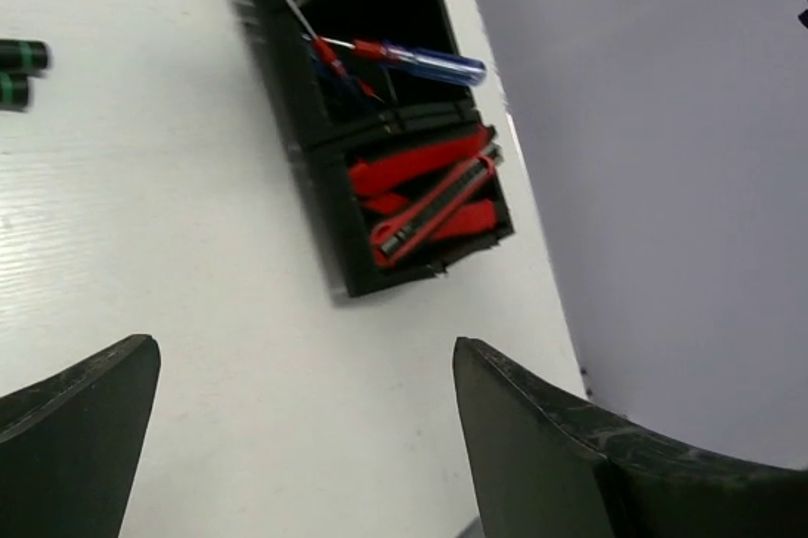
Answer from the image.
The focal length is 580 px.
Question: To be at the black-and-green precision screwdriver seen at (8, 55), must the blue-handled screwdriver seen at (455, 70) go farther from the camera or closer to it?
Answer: closer

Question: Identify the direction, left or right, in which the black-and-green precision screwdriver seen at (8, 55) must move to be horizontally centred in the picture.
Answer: right

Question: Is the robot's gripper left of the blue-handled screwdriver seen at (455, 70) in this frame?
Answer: yes

